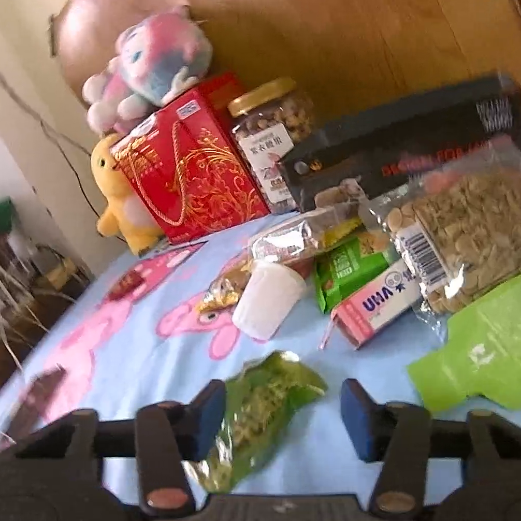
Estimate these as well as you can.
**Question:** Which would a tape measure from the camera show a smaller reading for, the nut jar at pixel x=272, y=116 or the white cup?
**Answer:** the white cup

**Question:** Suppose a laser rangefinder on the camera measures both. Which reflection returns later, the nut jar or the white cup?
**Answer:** the nut jar

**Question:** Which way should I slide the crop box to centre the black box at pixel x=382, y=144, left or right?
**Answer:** right

